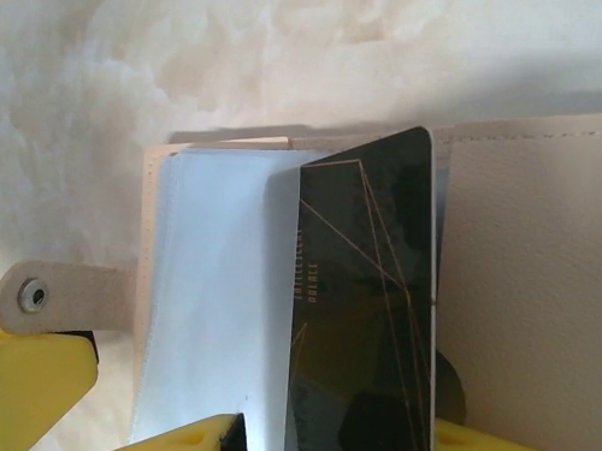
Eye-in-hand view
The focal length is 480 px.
Operator: Q: lateral offset of the black credit card at (366, 326) from the end effector's fingertips.
Robot: 0.008 m right
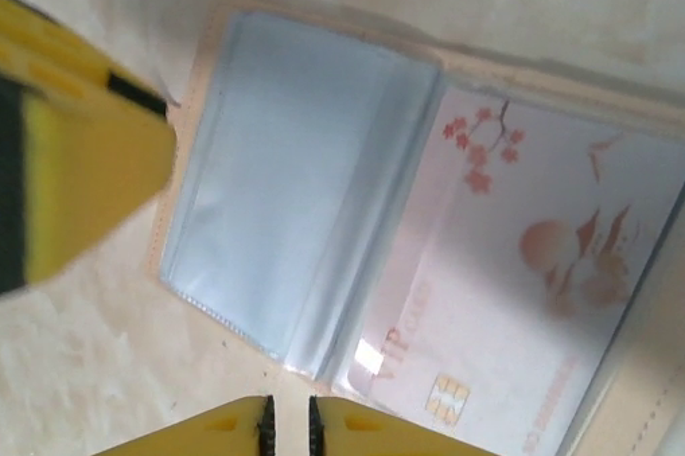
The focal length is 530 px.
Operator: Q: lateral offset of the credit card from the end effector's fingertips.
Robot: 0.056 m right
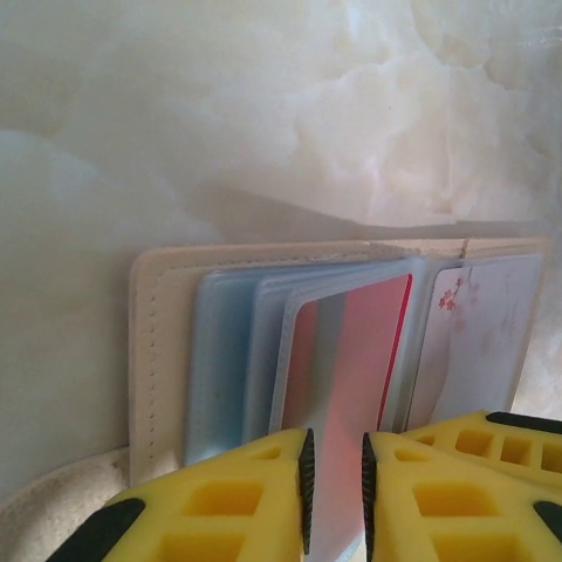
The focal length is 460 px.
Operator: Q: lateral offset of the card holder at (157, 353) from the end effector's fingertips.
Robot: 0.035 m left
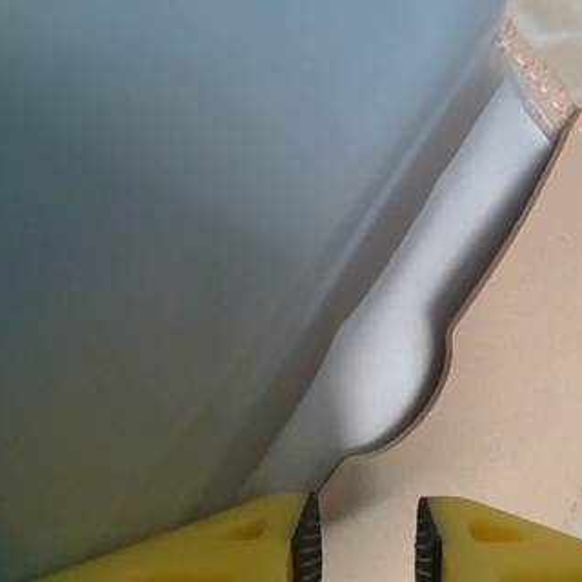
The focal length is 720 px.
Operator: Q: lateral offset of the pale blue-grey card at (64, 153) from the end effector's fingertips.
Robot: 0.030 m left
